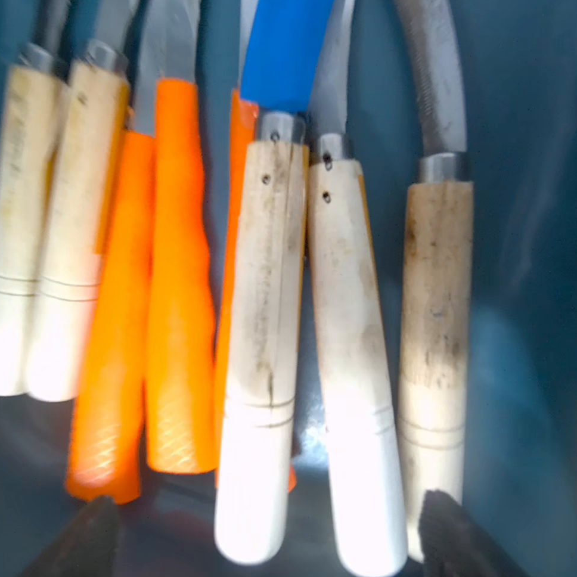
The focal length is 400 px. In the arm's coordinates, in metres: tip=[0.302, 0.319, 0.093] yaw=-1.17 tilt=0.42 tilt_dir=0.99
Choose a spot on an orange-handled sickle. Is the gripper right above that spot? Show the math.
Orange-handled sickle: pixel (181, 313)
Spot straight below the gripper: (286, 445)
Gap right in the picture ≈ -0.047 m
Gap up in the picture ≈ 0.036 m
Picture right, in the arm's axes = (cos(yaw), sin(yaw)) = (cos(-1.17), sin(-1.17)) = (0.390, -0.921)
Picture up, in the arm's axes = (-sin(yaw), cos(yaw)) = (0.921, 0.390)
Move = gap right × picture right + gap up × picture up = -0.047 × (0.390, -0.921) + 0.036 × (0.921, 0.390) = (0.015, 0.057) m
Target = tip + move = (0.302, 0.319) + (0.015, 0.057) = (0.317, 0.376) m
Distance to move = √(0.015² + 0.057²) = 0.059 m
Lined up (within 0.02 m)? 0.059 ≥ 0.02, so no
